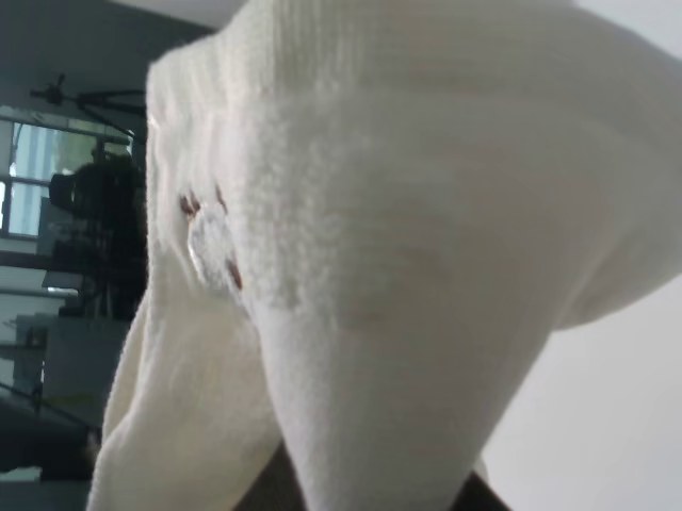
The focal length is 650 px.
Input: How far apart, point to point, are the point at (651, 355) and the point at (46, 262)? Report lengths in meters.
Output: About 2.75 meters.
Input: How far apart, point to point, are the point at (110, 194) and the point at (104, 145)? Report lengths in meters.
Output: About 0.21 meters.
Input: How far apart, point to point, are the point at (503, 450) and the point at (97, 277)? Report lengths in meters.
Output: About 2.66 meters.
